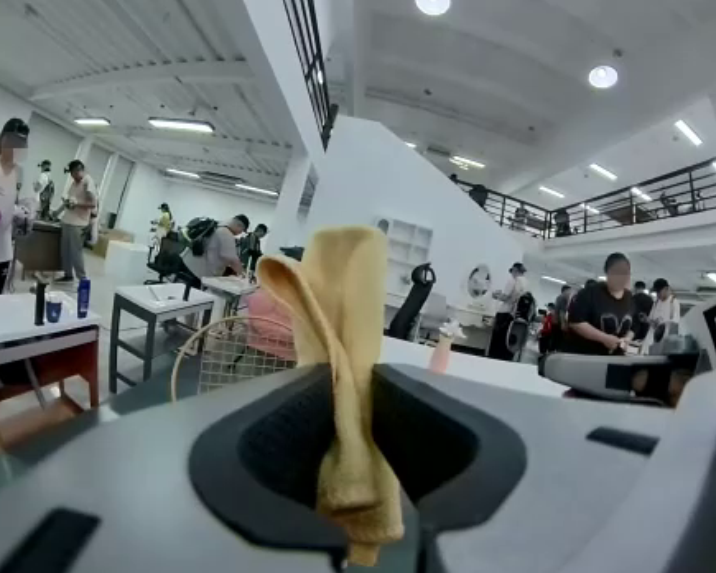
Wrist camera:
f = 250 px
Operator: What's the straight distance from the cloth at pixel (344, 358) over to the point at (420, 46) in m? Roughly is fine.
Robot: 6.5 m
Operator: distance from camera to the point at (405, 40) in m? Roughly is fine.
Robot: 3.7 m
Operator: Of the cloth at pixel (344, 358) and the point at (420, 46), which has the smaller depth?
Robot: the cloth at pixel (344, 358)
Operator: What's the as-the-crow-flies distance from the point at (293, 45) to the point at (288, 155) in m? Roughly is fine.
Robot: 2.1 m
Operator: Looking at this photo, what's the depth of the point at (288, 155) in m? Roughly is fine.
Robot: 3.5 m
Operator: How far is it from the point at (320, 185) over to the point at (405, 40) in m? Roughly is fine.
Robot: 3.9 m
